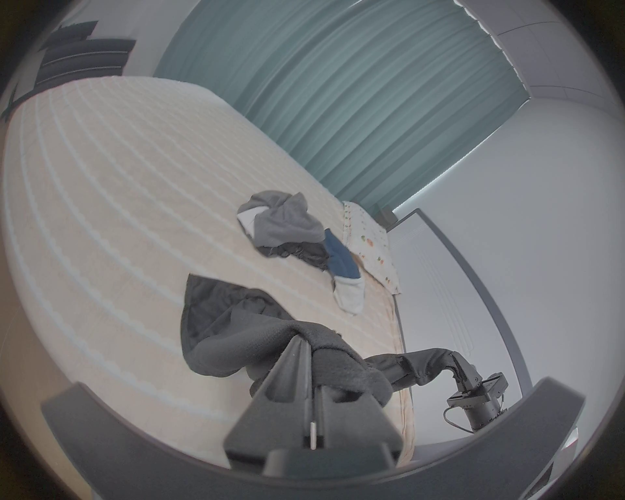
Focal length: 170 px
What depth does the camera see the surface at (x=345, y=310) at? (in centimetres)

53.4

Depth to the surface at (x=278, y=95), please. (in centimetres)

115.0

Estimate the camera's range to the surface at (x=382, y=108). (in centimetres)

108.7

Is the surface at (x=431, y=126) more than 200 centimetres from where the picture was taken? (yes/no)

No.

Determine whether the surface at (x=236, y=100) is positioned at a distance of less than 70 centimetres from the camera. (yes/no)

No.

